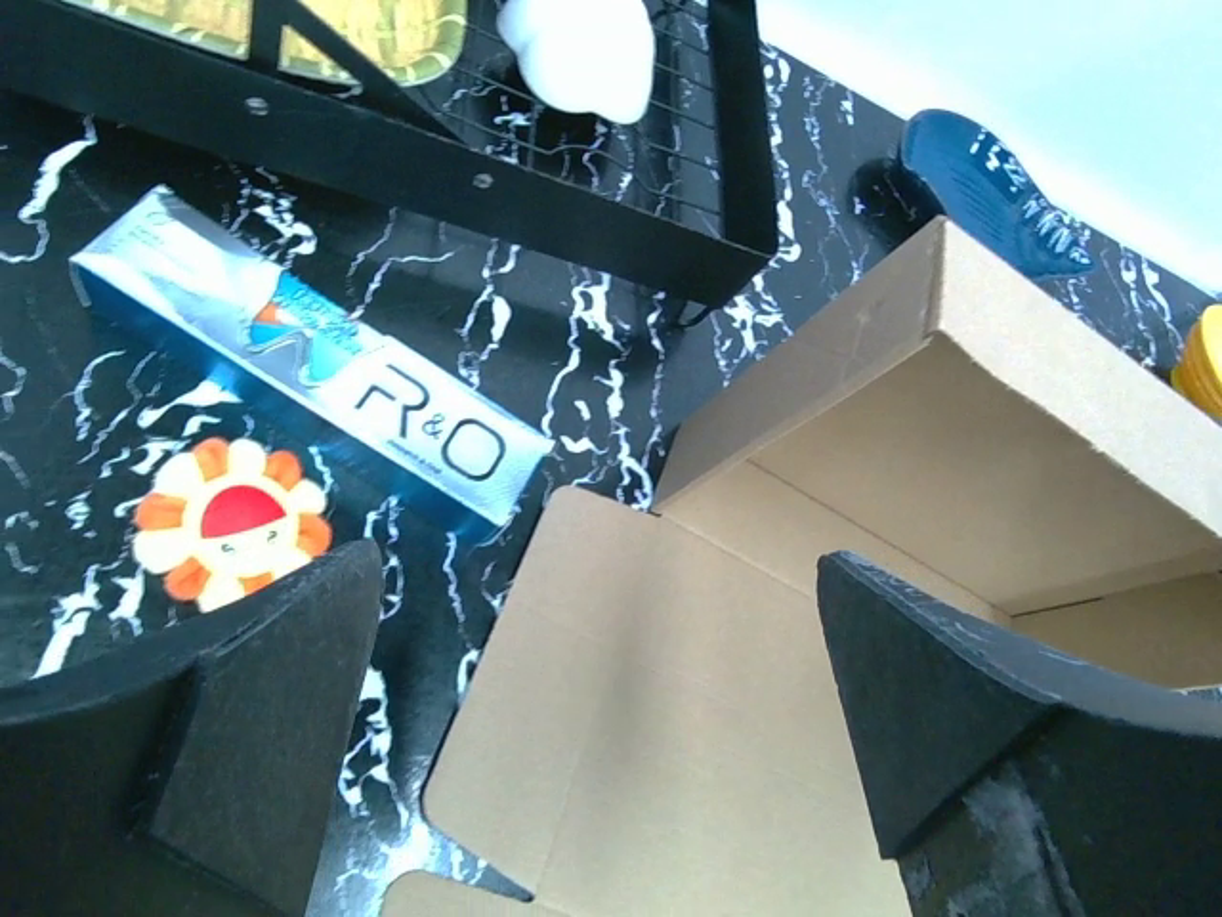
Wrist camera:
Query: With 12 o'clock as straight ahead, which is closer to the direction of the toothpaste tube for a viewer in front of the camera looking back at it: 3 o'clock or 9 o'clock?
Result: 3 o'clock
Query: If the image were flipped top to bottom before planning, on which side, left or right, would the toothpaste tube appear?
Result: left
